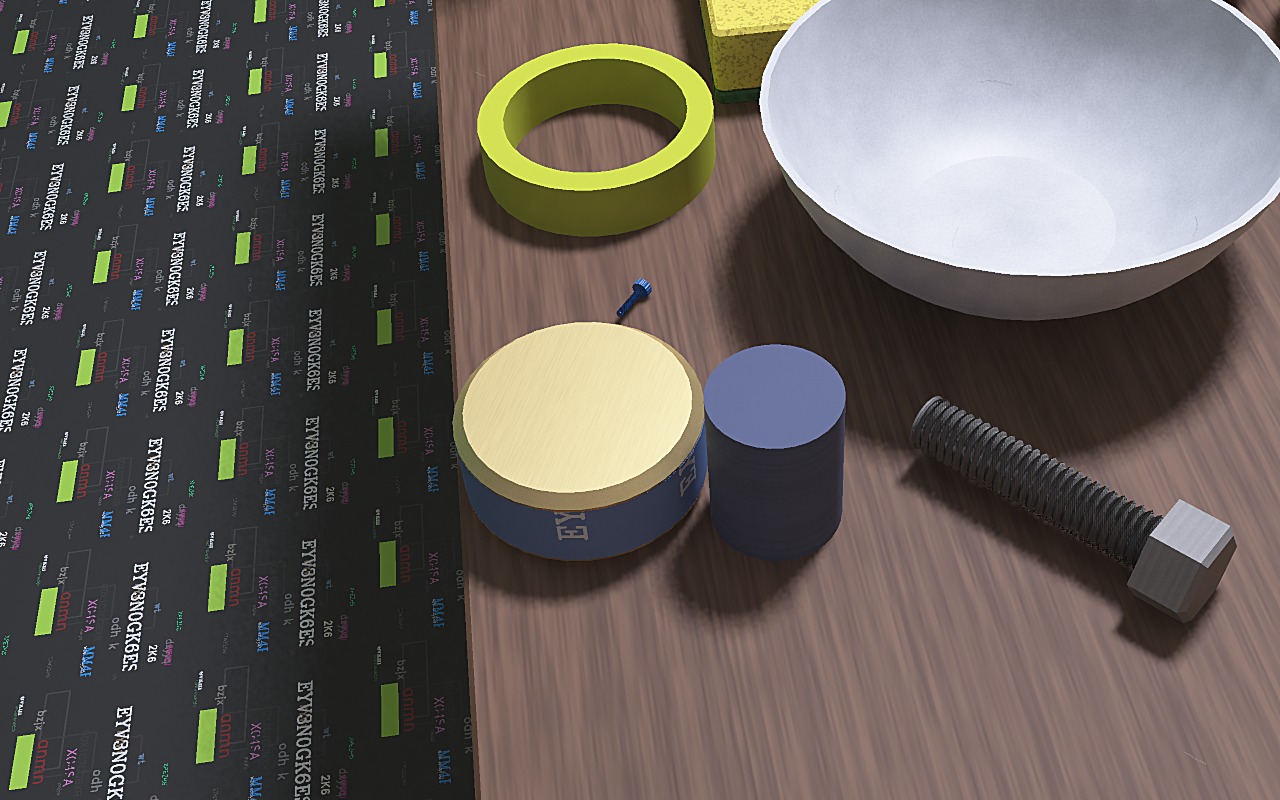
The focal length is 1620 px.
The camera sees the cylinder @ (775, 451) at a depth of 19.4 inches.
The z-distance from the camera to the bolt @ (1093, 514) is 20.1 inches.
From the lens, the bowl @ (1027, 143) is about 26.0 inches away.
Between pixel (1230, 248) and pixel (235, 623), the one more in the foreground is pixel (1230, 248).
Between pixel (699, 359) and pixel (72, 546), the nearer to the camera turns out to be pixel (699, 359).
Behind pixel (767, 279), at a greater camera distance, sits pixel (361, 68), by 52.9 inches.
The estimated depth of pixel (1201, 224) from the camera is 23.5 inches.
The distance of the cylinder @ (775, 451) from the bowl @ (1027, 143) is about 9.3 inches.
